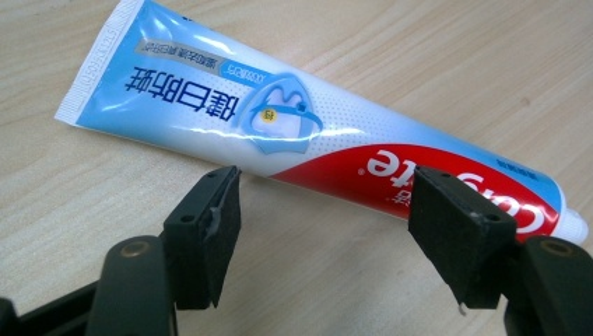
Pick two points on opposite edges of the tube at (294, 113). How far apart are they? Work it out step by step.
True span: about 19.2 cm
Endpoints: (88, 56), (562, 189)
Span in pixels = sqrt((562 - 88)^2 + (189 - 56)^2) = 492 px
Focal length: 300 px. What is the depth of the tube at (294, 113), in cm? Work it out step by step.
Depth = focal length * true span / span in pixels = 300 * 19.2 / 492 = 11.7 cm
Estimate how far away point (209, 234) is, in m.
0.070
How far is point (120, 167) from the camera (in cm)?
11.8
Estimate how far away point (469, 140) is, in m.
0.159
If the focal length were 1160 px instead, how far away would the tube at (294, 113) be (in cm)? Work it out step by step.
Depth = focal length * true span / span in pixels = 1160 * 19.2 / 492 = 45.3 cm
